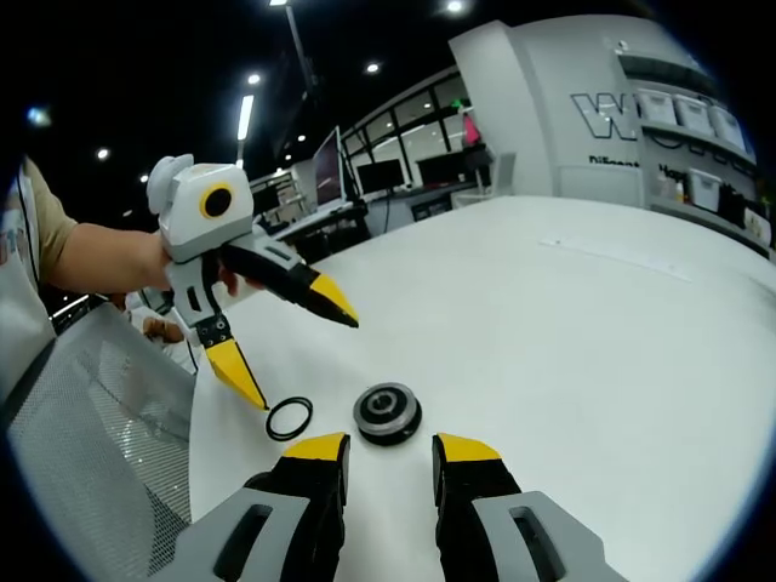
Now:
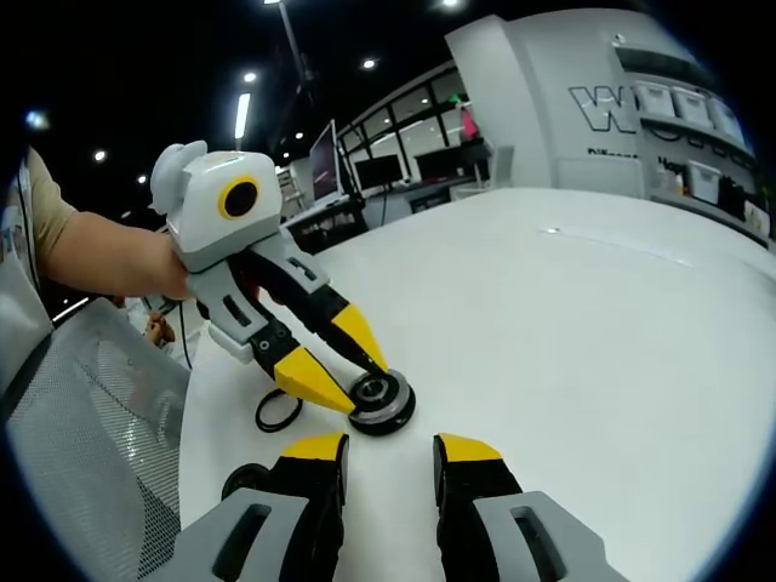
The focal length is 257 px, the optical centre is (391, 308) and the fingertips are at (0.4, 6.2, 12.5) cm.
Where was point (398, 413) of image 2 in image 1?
[406, 426]
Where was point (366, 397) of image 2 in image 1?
[376, 410]
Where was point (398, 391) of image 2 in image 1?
[406, 404]
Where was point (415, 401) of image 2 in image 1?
[421, 414]
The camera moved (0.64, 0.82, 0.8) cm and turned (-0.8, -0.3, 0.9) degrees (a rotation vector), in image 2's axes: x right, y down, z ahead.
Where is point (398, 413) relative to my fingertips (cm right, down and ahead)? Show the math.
In image 1: (406, 426)
Lens distortion: small
Without the rotation = (406, 426) rotated by (0.8, 0.3, -0.9) degrees = (409, 421)
Disparity in x = 409 - 398 = 11 px
Pixels from centre = 409 - 391 = 18 px
Depth = (focal length * move right - pixels from centre * move ahead) / disparity = (257 * 0.64 - 18 * 0.8) / 11 = (164.48 - 14.4) / 11 = 150.08 / 11 = 13.6 cm
Right of the camera ~ 0.4 cm
Down from the camera ~ 5.9 cm
From the fingertips = (right, down, depth) - fingertips = (0.4, 5.9, 13.6) - (0.4, 6.2, 12.5) = (0.0, -0.3, 1.1) cm
Would the fingertips close on that exact spot? maybe
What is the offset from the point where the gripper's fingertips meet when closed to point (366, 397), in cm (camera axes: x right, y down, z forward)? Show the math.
In image 1: (376, 410)
Lens distortion: small
Without the rotation = (376, 410) rotated by (0.8, 0.3, -0.9) degrees = (379, 406)
Disparity in x = 379 - 366 = 13 px
Pixels from centre = 379 - 391 = -12 px
Depth = (focal length * move right - pixels from centre * move ahead) / disparity = (257 * 0.64 - (-12) * 0.8) / 13 = (164.48 - (-9.6)) / 13 = 174.08 / 13 = 13.4 cm
Right of the camera ~ -1.3 cm
Down from the camera ~ 4.8 cm
From the fingertips = (right, down, depth) - fingertips = (-1.3, 4.8, 13.4) - (0.4, 6.2, 12.5) = (-1.7, -1.4, 0.9) cm
Would the fingertips close on that exact spot? maybe
